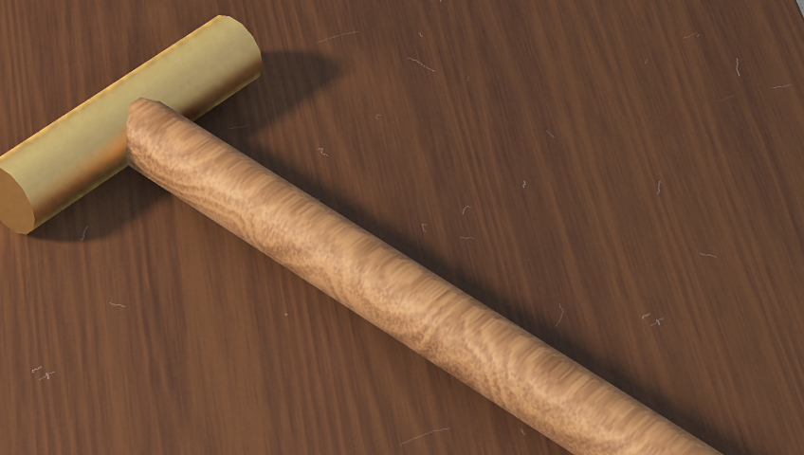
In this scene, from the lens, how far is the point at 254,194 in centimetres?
80.4

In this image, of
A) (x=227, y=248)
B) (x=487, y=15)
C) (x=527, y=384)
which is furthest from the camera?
(x=487, y=15)

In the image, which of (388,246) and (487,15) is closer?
(388,246)

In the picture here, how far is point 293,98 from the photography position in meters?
0.878

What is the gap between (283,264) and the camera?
803 mm

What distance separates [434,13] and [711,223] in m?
0.146

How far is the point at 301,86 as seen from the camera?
0.883m

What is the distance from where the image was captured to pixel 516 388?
0.752 meters

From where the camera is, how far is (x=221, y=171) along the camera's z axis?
812 millimetres

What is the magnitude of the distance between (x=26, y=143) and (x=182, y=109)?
0.059 metres

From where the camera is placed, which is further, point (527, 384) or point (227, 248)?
point (227, 248)

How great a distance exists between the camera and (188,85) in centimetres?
84.7

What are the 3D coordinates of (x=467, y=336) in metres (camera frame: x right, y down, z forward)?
(0.021, 0.034, 0.762)

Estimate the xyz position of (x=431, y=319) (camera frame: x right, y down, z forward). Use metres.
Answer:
(0.009, 0.029, 0.768)

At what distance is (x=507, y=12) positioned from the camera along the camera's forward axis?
919mm

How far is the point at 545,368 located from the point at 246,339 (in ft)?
0.337

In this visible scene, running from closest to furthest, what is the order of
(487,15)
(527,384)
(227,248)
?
(527,384), (227,248), (487,15)

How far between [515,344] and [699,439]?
0.213 ft

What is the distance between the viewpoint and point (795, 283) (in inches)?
32.20

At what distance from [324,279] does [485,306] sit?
5.5 cm

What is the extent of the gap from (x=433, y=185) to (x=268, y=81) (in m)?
0.080

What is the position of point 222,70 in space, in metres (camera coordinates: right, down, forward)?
(-0.063, -0.055, 0.856)
